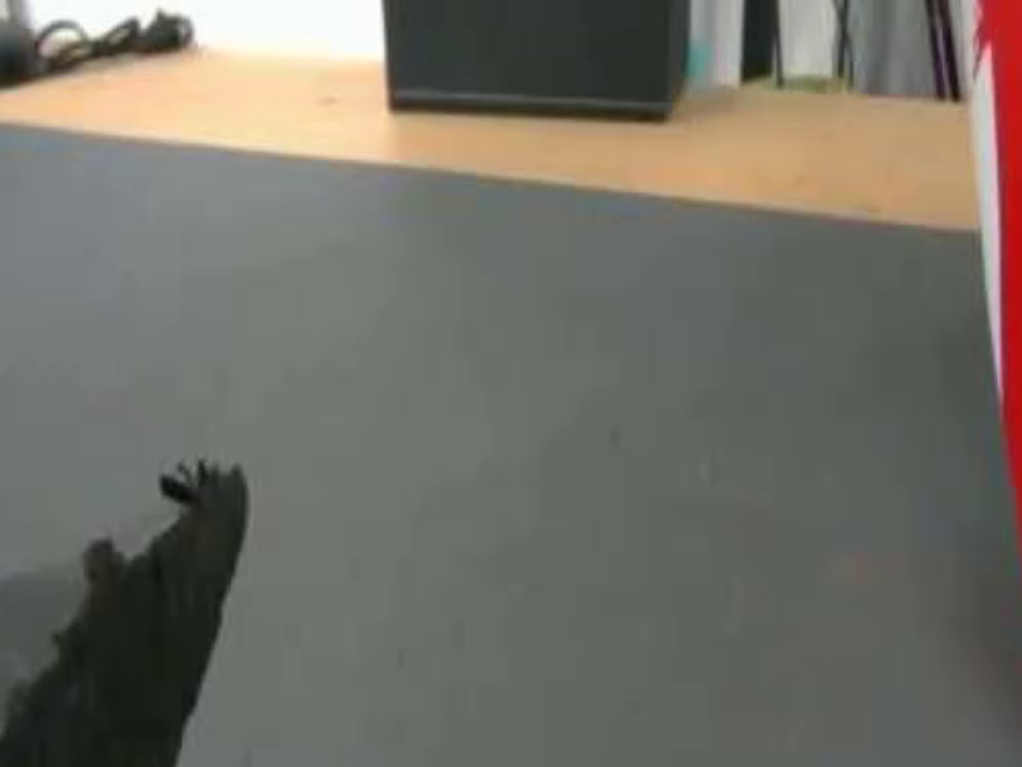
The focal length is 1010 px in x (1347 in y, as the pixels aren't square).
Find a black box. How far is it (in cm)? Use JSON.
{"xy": [516, 9], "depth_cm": 68.3}
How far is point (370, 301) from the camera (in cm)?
46.7
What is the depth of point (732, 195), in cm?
58.2
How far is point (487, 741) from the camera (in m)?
0.260
